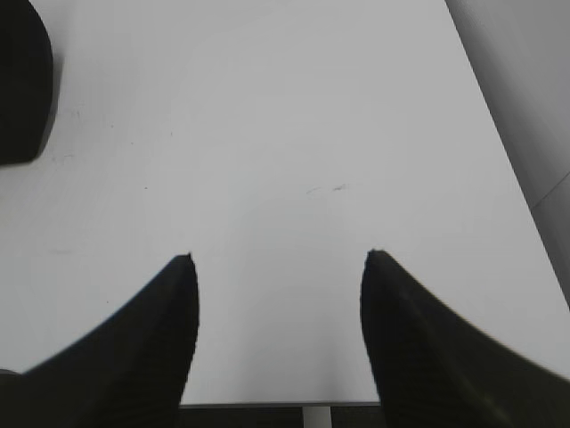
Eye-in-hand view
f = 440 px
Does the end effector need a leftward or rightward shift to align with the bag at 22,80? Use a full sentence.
To reach the bag at 22,80, the hand has to go left.

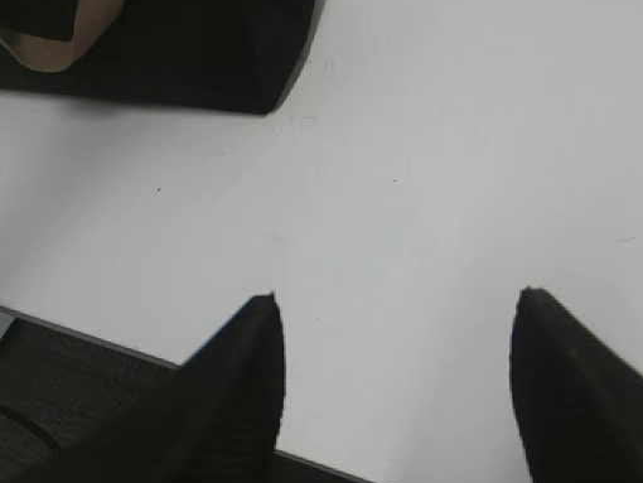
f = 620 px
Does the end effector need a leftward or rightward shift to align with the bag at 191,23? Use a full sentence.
To reach the bag at 191,23, the hand has to go left.

